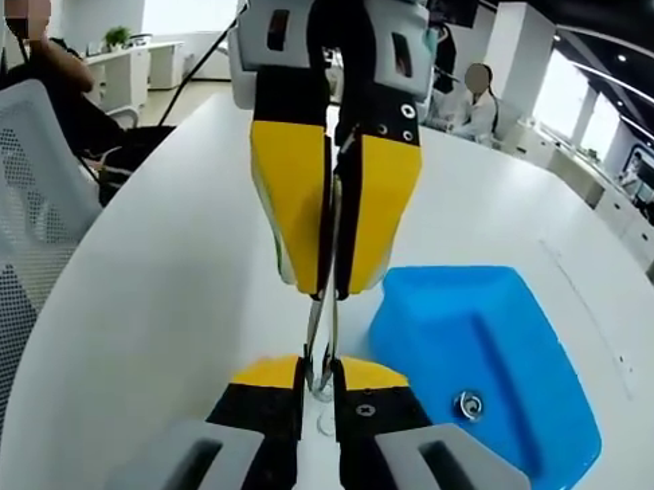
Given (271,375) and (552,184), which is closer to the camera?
(271,375)

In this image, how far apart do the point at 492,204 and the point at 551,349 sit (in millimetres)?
315

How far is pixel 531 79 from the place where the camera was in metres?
2.784

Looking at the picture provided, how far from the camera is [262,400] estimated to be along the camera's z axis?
73 millimetres

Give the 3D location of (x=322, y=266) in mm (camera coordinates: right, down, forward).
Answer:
(-1, 6, 77)

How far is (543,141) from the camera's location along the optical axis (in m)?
2.221

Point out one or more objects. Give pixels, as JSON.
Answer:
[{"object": "tweezers", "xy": [322, 306]}]

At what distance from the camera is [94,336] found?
0.132 metres

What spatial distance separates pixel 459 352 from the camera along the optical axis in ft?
0.606

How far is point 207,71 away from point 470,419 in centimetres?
466.3

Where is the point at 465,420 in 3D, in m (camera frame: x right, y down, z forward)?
(0.089, 0.114, 0.142)

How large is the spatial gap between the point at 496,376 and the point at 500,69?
4375mm

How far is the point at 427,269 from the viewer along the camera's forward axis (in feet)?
0.553

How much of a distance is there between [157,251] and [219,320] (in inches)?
3.29

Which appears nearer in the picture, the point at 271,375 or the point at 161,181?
the point at 271,375

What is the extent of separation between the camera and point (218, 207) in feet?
0.847

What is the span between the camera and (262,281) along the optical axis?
204 millimetres

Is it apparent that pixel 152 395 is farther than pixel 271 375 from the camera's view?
Yes
